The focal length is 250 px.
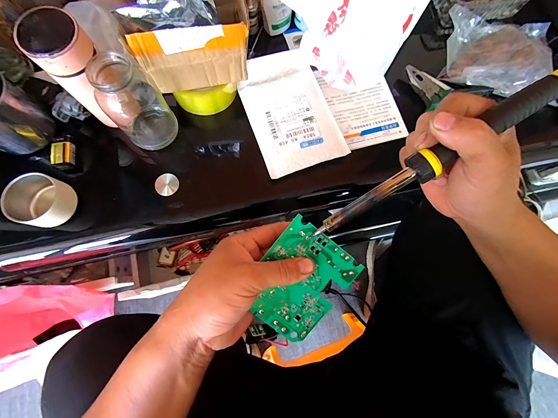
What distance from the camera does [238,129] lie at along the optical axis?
48.0 centimetres

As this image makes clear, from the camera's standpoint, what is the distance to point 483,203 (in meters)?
0.201

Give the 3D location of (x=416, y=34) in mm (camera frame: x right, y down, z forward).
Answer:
(279, -353, 511)

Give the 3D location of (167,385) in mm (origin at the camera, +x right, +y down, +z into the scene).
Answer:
(-85, 135, 192)

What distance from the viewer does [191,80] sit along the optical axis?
1.134 ft

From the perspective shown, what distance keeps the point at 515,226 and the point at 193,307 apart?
0.280 metres

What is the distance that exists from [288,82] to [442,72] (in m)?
0.258

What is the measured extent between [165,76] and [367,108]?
1.005ft

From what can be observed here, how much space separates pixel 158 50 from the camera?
298 millimetres

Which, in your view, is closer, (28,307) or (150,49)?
(150,49)

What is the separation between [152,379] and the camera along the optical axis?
0.612 ft

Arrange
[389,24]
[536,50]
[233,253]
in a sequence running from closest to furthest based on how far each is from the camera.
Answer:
[233,253] → [389,24] → [536,50]

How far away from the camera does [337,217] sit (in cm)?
22.2

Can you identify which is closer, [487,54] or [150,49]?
[150,49]

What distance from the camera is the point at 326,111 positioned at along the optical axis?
1.299ft

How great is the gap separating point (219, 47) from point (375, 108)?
25.7cm

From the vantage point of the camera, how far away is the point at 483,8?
1.434ft

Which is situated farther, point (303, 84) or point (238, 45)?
point (303, 84)

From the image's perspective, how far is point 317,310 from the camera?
24.4 cm

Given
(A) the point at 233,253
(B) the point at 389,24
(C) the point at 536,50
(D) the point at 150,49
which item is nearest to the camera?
(A) the point at 233,253

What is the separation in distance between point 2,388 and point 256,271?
0.447 meters

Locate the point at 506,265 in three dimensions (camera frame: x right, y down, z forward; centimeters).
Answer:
(22.1, 5.6, 24.6)

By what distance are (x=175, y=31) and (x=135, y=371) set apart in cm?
33.6
